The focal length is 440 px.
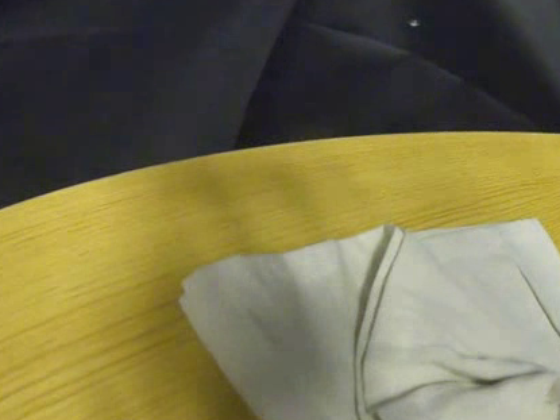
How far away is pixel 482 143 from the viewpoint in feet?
1.12

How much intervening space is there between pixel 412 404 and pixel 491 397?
0.143 ft

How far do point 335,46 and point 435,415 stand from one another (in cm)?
61.6

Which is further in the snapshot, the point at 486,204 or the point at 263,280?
the point at 486,204

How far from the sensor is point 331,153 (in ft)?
0.79

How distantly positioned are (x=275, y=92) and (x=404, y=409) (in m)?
0.59

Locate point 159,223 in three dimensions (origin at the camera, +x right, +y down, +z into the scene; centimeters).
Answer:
(-4.9, 0.4, 17.1)

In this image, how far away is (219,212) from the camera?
0.605 ft

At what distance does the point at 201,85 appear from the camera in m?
0.58

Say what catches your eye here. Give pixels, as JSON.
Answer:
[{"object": "yellow wooden tabletop", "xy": [43, 373]}]

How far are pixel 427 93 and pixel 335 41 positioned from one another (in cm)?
17.8

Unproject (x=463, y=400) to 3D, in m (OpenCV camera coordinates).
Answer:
(0.075, 0.091, 0.153)

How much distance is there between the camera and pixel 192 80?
0.56 metres

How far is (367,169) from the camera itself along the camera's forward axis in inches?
9.59

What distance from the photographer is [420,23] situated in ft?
1.93

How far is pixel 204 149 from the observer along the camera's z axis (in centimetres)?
64.9

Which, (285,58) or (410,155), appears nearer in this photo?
(410,155)

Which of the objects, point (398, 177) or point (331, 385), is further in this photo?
point (398, 177)
